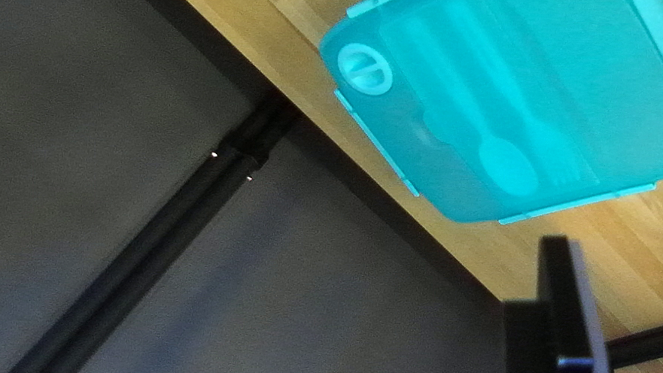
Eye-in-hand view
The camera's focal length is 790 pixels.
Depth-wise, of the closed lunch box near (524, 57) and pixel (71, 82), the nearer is the closed lunch box near (524, 57).
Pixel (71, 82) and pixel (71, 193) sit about 4.4 in from each other.
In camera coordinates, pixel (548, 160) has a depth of 20.6 in.
